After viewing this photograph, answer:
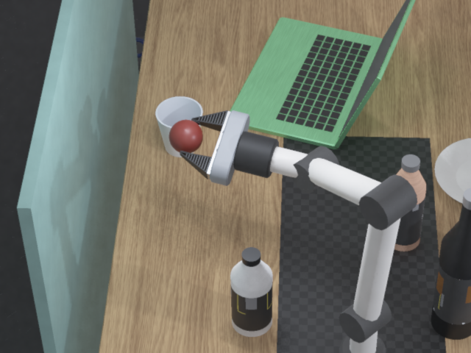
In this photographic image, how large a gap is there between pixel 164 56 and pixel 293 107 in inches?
11.99

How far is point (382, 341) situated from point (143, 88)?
2.531 ft

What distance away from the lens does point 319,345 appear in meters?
2.240

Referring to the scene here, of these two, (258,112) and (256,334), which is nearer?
(256,334)

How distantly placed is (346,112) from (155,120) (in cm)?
36.2

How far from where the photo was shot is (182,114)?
8.401 ft

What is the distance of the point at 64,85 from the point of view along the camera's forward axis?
223.1 centimetres

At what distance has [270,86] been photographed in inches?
104.96

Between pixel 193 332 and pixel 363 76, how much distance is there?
691 mm

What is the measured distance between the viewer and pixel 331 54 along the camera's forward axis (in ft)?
8.948

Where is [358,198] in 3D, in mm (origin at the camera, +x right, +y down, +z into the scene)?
(176, 31, 1984)

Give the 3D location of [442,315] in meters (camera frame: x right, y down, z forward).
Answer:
(0.333, 0.223, 2.214)

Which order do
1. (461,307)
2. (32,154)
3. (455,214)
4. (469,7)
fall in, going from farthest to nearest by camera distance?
(469,7)
(455,214)
(461,307)
(32,154)

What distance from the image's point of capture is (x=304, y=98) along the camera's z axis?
103.91 inches

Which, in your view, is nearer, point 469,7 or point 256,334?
point 256,334

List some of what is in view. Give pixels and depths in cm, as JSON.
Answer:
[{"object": "ball", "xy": [185, 136], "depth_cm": 225.2}]

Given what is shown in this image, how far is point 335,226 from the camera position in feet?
7.949

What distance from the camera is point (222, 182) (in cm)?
224.0
